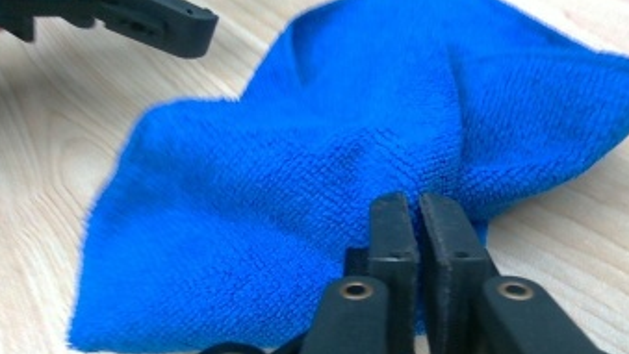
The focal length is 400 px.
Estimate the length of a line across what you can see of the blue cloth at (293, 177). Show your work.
Physical size ≈ 22.0 cm
Opposite edges: (77, 300), (552, 31)
Apparent size = √((552 − 77)² + (300 − 31)²) = 546 px
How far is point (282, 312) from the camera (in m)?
0.108
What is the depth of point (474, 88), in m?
0.143
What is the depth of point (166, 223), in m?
0.147
